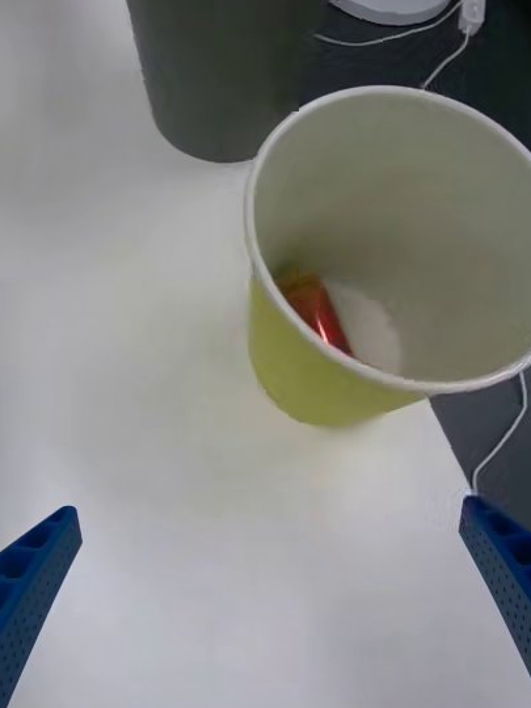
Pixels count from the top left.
What distance is the spot at (395, 435) from the camera at? (in millimetres)
504
What is the distance between the camera and the can at (315, 312)? (in millimetres)
490
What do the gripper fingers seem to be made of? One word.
Plastic
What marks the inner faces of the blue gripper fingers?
Rows of small dots
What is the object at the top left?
It is a dark grey, rounded container, only partly in view.
